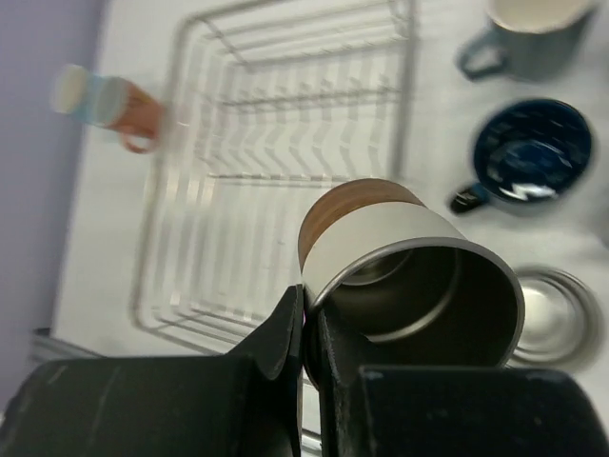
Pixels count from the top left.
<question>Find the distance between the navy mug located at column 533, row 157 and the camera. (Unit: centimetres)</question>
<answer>It's about 36.4 centimetres away.</answer>
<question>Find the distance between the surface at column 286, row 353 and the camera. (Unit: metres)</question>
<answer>The depth is 0.079 metres.</answer>
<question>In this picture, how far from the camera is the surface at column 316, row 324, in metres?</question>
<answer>Somewhere near 0.096 metres.</answer>
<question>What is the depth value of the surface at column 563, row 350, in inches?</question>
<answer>The surface at column 563, row 350 sits about 13.5 inches away.</answer>
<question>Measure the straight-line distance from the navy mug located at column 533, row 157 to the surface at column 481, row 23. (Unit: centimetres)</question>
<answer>It's about 16.5 centimetres.</answer>
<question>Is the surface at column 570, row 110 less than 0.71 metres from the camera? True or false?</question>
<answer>true</answer>
